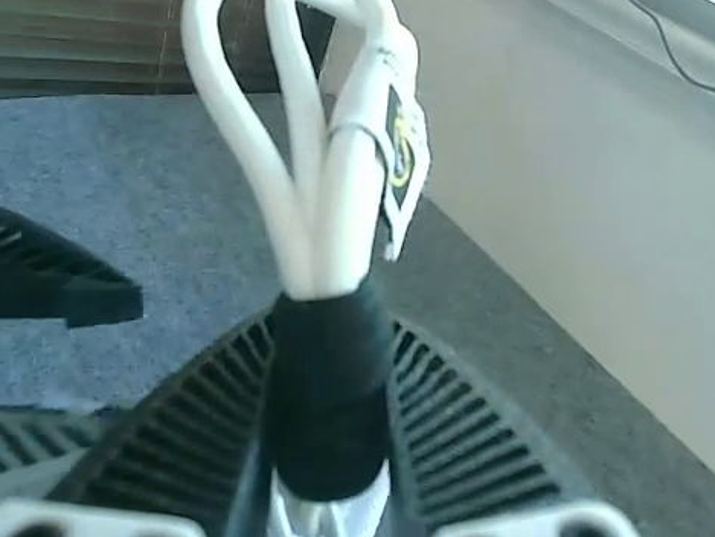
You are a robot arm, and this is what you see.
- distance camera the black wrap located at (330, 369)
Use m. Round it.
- Roughly 0.10 m.
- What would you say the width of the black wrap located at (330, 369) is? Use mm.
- Maybe 17 mm.
